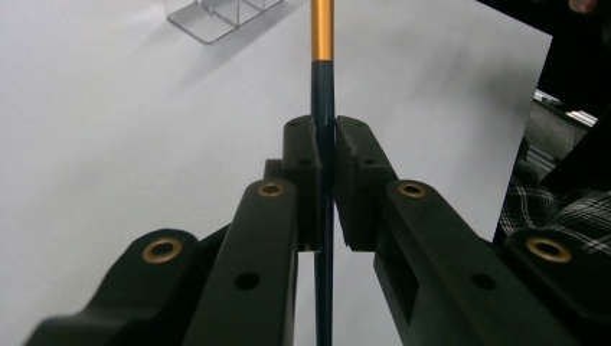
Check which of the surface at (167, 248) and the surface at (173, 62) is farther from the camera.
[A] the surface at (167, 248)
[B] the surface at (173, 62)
[B] the surface at (173, 62)
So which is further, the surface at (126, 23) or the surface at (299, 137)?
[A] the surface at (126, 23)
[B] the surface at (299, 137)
[A] the surface at (126, 23)
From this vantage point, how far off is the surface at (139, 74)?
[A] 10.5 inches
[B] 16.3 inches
[A] 10.5 inches
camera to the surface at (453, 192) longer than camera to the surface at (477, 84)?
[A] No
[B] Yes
[A] No
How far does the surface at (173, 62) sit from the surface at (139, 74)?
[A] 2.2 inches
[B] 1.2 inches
[B] 1.2 inches
